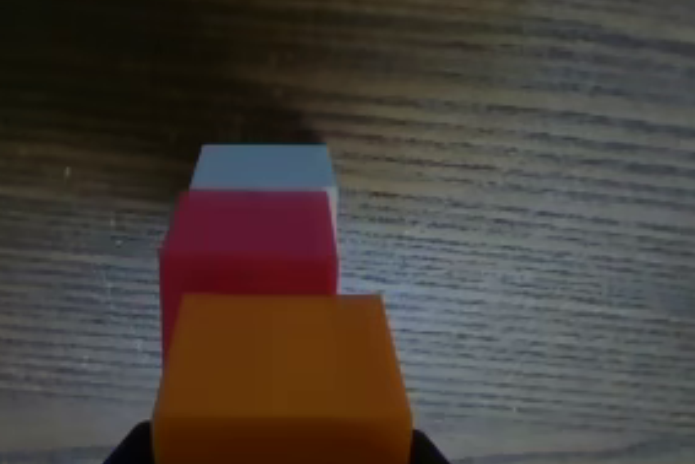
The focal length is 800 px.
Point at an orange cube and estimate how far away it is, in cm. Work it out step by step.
Position in the image: (283, 416)
Edges: (155, 452), (408, 452)
Size in the image = 408 - 155 = 253 px
Real size ≈ 2.6 cm
Distance from the camera = focal length × real size / size in the image = 800 × 2.6 / 253 = 8.2 cm
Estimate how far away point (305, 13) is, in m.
0.154
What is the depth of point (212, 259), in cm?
11.2
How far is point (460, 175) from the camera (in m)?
0.165
